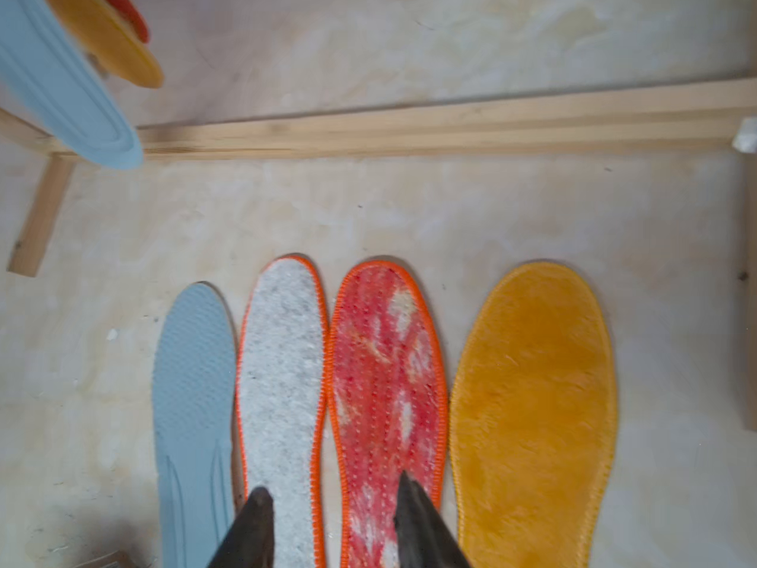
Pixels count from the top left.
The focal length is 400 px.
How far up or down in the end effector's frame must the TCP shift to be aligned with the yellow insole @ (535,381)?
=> Shift 5.5 cm down.
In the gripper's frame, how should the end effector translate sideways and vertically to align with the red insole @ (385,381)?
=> Move 3.1 cm right and 7.7 cm down.
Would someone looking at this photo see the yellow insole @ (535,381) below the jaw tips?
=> No.
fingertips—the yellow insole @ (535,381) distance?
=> Around 16.2 cm to the yellow insole @ (535,381).
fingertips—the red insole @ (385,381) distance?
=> Around 15.7 cm to the red insole @ (385,381).
